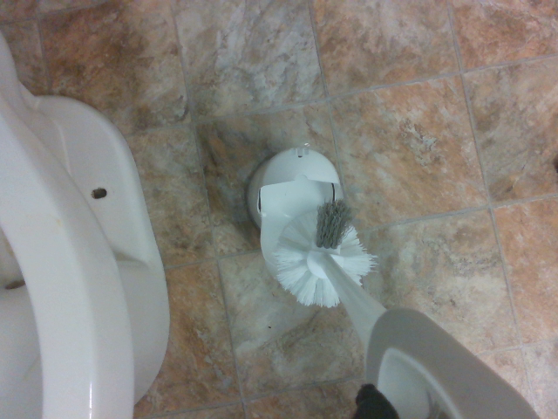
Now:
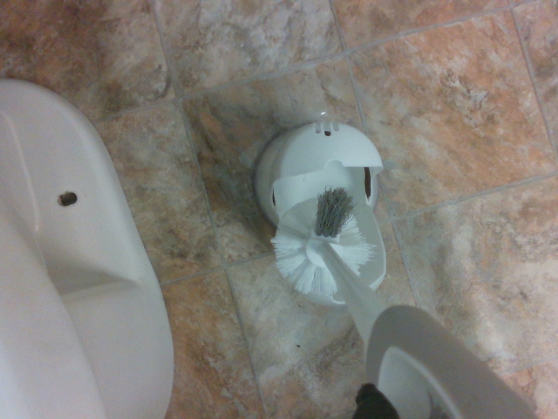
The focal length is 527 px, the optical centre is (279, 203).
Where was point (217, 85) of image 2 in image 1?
[224, 115]
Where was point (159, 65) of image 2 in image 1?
[181, 96]
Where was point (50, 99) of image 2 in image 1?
[93, 114]
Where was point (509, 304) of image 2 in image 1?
[440, 308]
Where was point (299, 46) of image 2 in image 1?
[291, 90]
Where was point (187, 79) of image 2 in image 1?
[201, 109]
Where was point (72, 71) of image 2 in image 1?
[112, 94]
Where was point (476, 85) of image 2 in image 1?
[428, 132]
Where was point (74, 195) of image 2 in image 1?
[105, 190]
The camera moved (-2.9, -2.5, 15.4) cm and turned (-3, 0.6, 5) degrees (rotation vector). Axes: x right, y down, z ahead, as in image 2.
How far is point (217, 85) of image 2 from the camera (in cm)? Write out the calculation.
Match in image 1: (224, 115)
Lens distortion: small
Without the rotation = (224, 115) rotated by (3, -0.6, -5) degrees = (209, 92)
Parallax in x = 209 - 217 = -8 px, too small to triangulate
Estimated depth ≈ 60.9 cm
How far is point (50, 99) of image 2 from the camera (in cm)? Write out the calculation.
Match in image 1: (93, 114)
Lens distortion: small
Without the rotation = (93, 114) rotated by (3, -0.6, -5) degrees = (77, 102)
Parallax in x = 77 - 50 = 27 px
Pixels from centre = 77 - 279 = -202 px
Depth = (focal length · move right - pixels from centre · move ahead) / parallax = (527 · (-2.9) - (-202) · 15.4) / 27 = (-1528.3 - (-3110.8)) / 27 = 1582.5 / 27 = 58.6 cm
